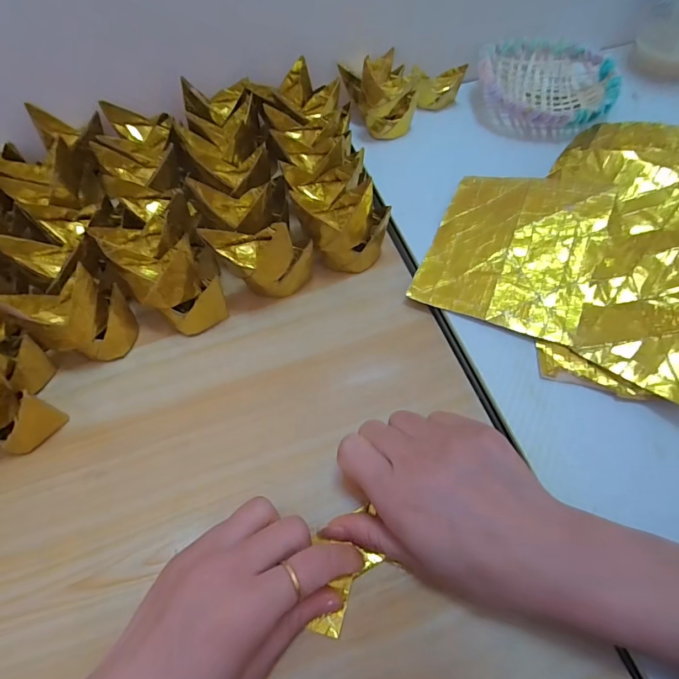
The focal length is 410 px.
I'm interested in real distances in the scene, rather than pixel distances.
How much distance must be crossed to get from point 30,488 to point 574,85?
0.570 m

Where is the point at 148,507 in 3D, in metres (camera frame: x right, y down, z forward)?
(-0.114, 0.101, 0.246)

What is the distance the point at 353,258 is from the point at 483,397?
0.445 ft

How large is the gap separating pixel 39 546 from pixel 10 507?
0.033 meters

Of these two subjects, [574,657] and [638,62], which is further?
[638,62]

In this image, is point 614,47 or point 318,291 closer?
point 318,291

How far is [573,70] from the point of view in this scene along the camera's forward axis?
0.411 meters

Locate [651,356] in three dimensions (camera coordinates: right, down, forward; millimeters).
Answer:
(190, 11, 251)

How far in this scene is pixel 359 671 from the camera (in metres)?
0.200

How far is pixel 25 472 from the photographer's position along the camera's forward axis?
0.850ft

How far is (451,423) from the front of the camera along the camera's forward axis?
235 mm

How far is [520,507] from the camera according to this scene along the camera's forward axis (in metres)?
0.193

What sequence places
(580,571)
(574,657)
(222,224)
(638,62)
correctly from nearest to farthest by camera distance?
(580,571), (574,657), (222,224), (638,62)

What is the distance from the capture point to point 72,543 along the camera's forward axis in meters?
0.239

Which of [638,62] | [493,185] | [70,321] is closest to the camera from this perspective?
[70,321]

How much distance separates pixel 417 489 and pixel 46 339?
249mm

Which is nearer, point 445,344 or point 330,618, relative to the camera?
point 330,618

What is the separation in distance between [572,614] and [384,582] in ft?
0.289

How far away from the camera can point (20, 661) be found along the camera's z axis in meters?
0.216

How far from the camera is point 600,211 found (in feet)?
0.951

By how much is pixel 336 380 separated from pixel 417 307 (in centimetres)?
8.2

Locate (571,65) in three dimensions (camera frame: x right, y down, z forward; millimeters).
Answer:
(232, -274, 412)

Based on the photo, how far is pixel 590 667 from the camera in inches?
7.82
